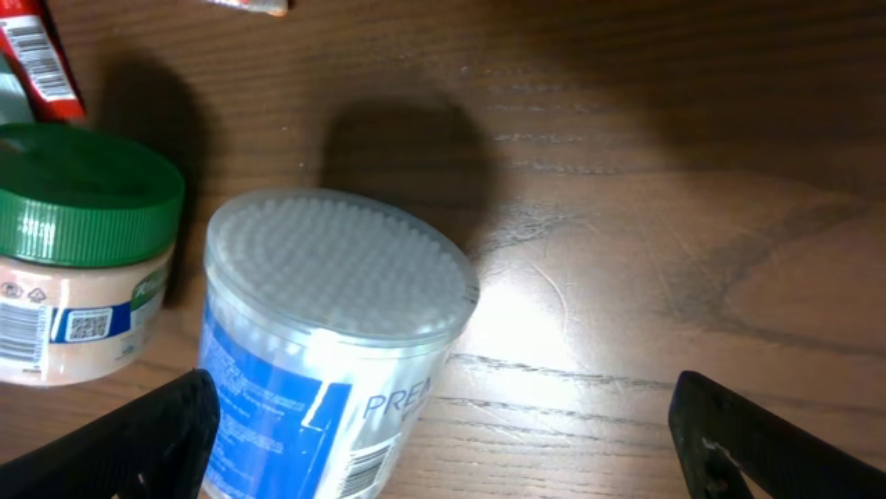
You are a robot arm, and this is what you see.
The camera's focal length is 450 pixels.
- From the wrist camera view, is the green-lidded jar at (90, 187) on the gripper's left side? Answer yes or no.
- Yes
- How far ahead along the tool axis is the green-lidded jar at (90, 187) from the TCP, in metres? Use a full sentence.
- Along where the gripper points, the separation between its tips and the green-lidded jar at (90, 187) is 0.074 m.
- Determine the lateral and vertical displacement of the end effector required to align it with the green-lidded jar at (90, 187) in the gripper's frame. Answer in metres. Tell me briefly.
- Go 0.120 m to the left and 0.026 m up.
